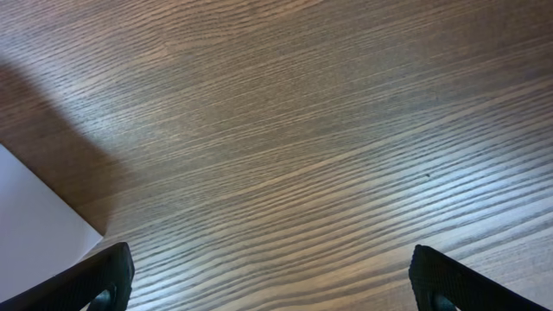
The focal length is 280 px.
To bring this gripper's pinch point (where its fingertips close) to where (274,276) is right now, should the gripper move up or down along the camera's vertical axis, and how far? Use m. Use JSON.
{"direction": "down", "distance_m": 0.082}

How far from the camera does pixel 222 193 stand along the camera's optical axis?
0.807 ft

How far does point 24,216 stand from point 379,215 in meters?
0.316

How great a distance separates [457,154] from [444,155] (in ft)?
0.039

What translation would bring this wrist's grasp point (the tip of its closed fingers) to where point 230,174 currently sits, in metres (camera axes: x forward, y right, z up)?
(0.148, -0.038, 0.017)

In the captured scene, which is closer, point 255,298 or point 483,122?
point 483,122

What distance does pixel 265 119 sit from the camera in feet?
0.767

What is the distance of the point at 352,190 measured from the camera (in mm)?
250

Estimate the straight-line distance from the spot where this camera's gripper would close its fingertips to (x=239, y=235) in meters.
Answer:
0.168

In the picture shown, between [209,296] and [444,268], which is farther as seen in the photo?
[209,296]

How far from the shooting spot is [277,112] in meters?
0.233

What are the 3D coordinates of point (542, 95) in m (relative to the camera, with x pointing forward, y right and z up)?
(0.239, 0.231, 0.051)

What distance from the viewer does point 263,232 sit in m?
0.256

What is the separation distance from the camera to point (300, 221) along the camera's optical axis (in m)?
0.255

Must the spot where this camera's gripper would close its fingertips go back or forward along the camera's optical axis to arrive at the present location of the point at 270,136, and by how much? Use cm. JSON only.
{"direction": "forward", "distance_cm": 14.2}

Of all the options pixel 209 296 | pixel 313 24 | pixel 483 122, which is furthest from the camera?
pixel 209 296

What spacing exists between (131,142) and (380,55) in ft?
0.712

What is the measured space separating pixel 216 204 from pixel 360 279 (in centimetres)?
15.8

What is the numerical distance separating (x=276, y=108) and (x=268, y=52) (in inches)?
1.76

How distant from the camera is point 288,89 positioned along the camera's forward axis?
0.753 ft

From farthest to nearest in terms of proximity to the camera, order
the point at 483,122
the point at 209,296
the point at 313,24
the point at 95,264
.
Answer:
the point at 209,296 > the point at 483,122 > the point at 313,24 > the point at 95,264

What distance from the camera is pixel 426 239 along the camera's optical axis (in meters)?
0.265

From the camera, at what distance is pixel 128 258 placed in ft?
0.305

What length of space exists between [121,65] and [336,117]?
179 mm

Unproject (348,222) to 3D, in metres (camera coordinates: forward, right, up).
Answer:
(0.257, 0.069, -0.062)

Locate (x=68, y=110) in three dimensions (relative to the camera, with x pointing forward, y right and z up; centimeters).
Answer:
(22.6, -16.7, 3.6)
